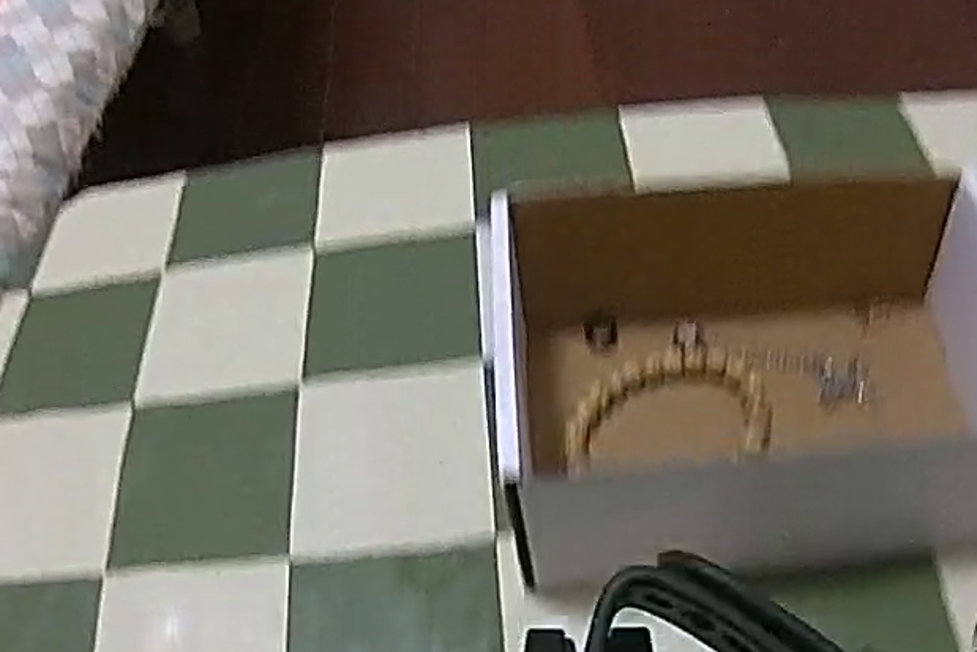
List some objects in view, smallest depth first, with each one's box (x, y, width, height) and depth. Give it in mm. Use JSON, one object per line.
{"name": "silver chain necklace", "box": [672, 319, 199, 91], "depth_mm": 377}
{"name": "wooden bead bracelet", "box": [567, 338, 205, 136], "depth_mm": 378}

